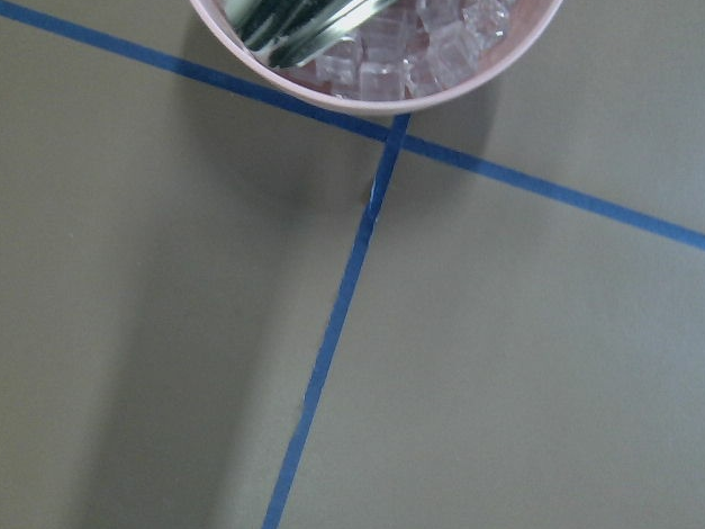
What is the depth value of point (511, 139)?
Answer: 13.4 inches
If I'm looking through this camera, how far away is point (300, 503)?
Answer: 13.4 inches
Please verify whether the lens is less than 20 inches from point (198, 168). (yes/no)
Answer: yes
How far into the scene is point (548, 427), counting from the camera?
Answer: 13.5 inches
